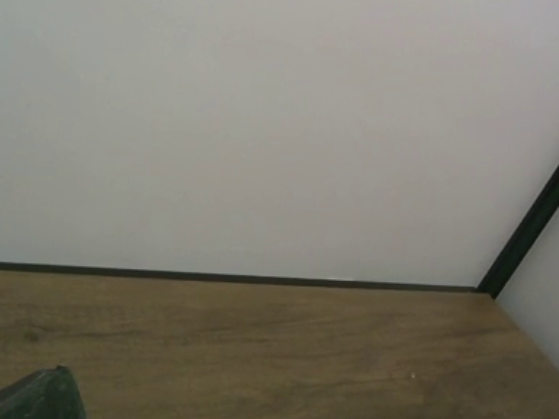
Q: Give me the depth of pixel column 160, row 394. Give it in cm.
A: 54.3 cm
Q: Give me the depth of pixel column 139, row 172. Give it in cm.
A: 63.8 cm
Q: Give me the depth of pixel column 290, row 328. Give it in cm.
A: 69.6 cm
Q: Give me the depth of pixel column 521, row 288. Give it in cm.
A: 97.8 cm
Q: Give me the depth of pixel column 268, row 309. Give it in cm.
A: 71.1 cm
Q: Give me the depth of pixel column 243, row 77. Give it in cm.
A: 61.8 cm
